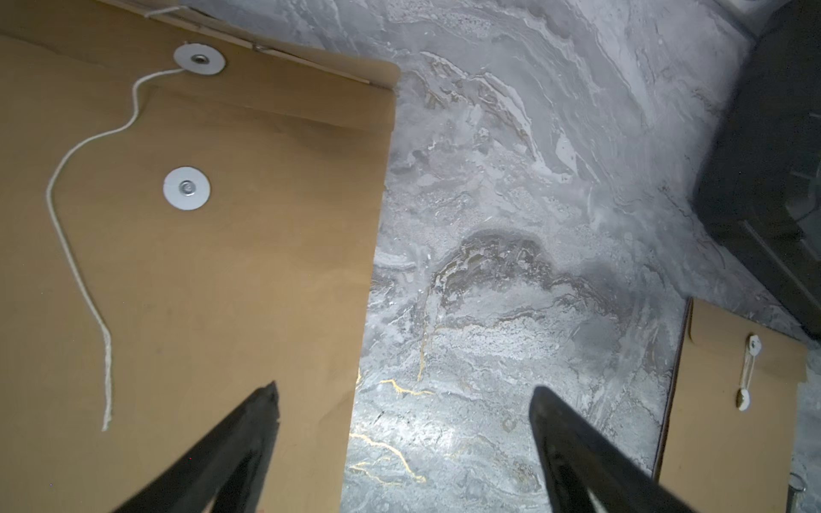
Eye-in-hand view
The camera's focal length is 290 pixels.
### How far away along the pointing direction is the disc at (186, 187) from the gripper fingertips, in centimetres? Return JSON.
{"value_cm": 11.0}

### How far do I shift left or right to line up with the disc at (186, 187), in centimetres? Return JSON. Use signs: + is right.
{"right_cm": -13.4}

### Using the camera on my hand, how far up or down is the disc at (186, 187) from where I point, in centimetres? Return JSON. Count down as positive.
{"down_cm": -3.6}

